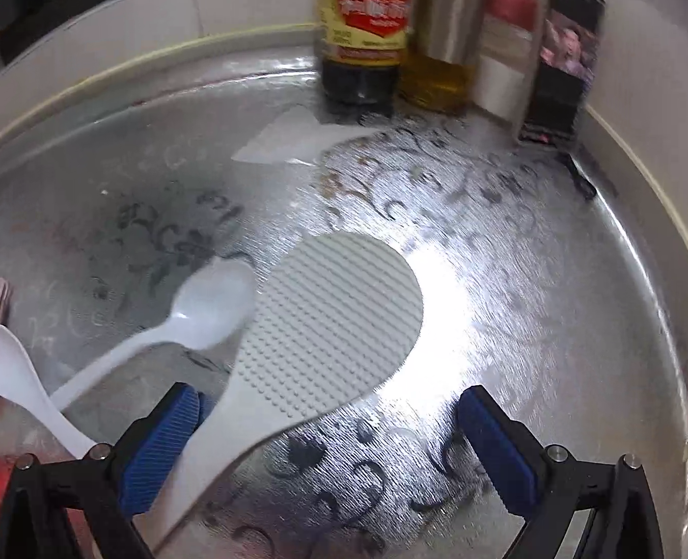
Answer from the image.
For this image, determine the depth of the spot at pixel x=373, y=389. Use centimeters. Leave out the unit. 11.7
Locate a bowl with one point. Not in the image.
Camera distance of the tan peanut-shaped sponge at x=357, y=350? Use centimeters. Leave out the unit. Not found.
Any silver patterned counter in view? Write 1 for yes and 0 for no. 1
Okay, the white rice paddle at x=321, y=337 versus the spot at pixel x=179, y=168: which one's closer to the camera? white rice paddle at x=321, y=337
